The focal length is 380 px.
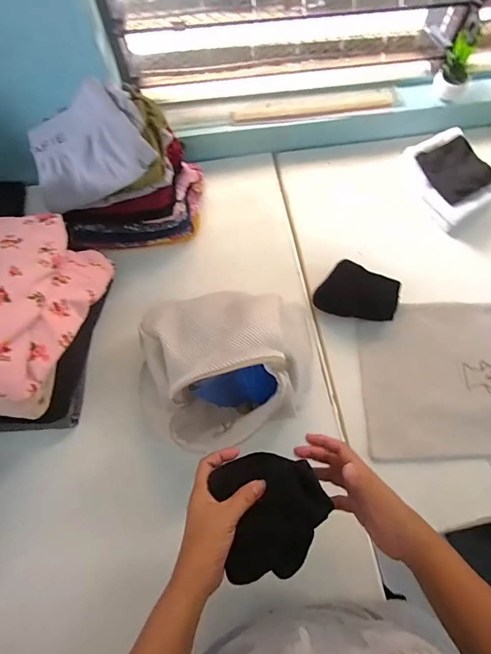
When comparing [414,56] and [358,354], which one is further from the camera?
[414,56]

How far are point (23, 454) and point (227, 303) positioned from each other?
401mm

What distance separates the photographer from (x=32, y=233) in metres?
0.493

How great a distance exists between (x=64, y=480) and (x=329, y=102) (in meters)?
0.804

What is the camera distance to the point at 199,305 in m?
0.544

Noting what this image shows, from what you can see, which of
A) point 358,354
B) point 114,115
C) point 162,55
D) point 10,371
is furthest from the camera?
point 162,55

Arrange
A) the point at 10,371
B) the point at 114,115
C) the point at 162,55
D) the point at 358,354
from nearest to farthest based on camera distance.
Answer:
the point at 10,371 < the point at 114,115 < the point at 358,354 < the point at 162,55

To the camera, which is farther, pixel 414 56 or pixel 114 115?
pixel 414 56

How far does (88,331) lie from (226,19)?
1.867 feet

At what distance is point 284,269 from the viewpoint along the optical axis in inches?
25.90

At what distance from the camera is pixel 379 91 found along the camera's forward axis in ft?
2.239

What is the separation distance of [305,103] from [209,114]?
18.0cm

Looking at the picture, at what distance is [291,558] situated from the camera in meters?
0.394

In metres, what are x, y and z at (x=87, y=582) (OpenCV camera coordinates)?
(-0.240, 0.389, 0.622)

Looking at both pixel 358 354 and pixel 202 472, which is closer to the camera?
pixel 202 472

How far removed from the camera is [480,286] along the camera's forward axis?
66.4 centimetres

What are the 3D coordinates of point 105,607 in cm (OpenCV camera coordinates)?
(-21.1, 42.5, 61.9)

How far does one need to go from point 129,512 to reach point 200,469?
32.2 centimetres

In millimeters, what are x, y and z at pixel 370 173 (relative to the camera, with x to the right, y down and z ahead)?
(239, -293, 697)

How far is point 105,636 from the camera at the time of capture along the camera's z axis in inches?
23.66

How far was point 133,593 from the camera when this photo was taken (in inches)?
25.13

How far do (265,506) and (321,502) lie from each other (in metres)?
0.059

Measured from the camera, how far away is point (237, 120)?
66.9 centimetres
